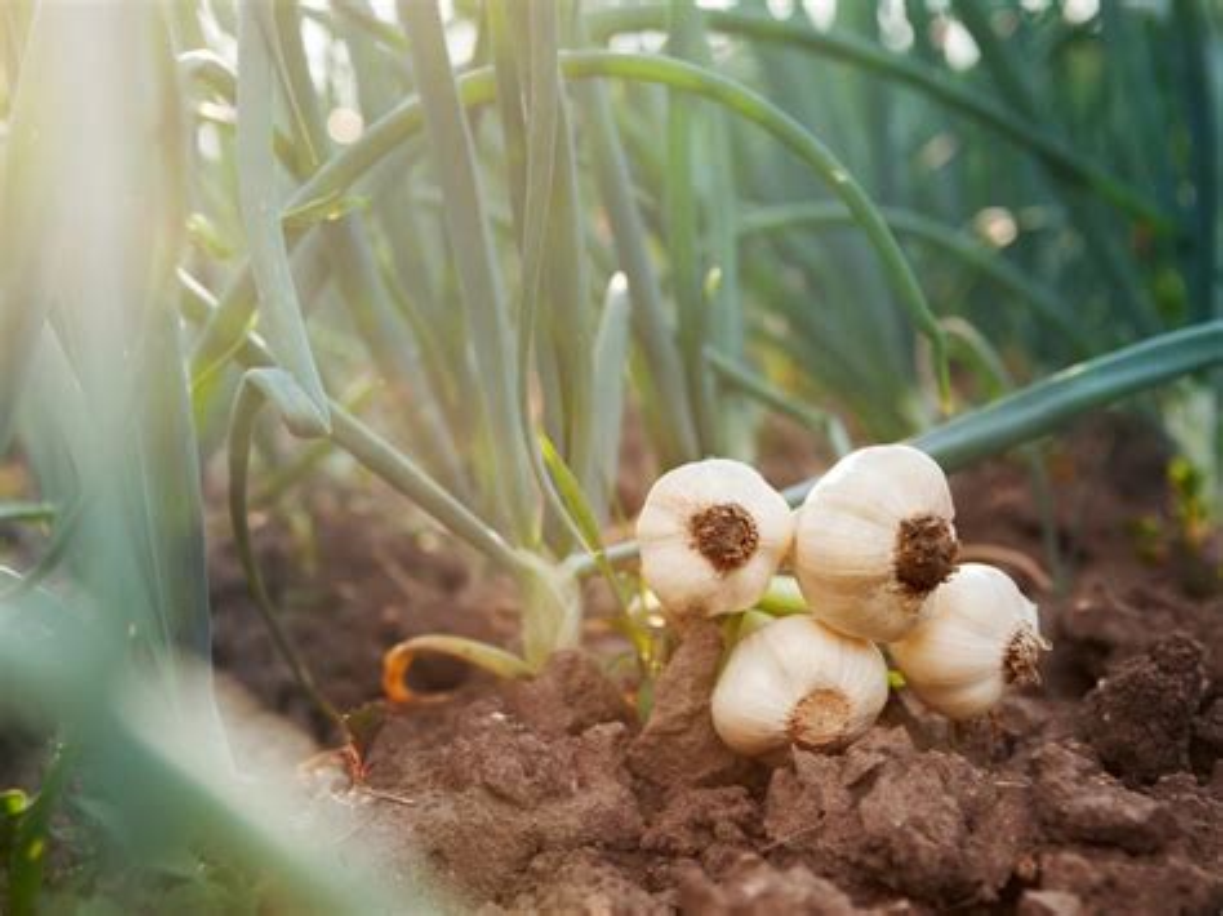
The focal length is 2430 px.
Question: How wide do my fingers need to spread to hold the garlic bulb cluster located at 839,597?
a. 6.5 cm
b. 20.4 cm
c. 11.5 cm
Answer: c

